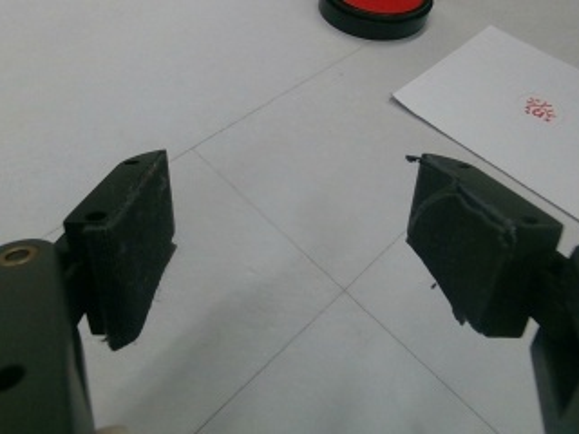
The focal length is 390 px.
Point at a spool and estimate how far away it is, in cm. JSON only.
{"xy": [382, 20], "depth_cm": 22.3}
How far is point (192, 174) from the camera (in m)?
0.171
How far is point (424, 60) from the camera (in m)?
0.224
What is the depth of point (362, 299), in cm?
14.2
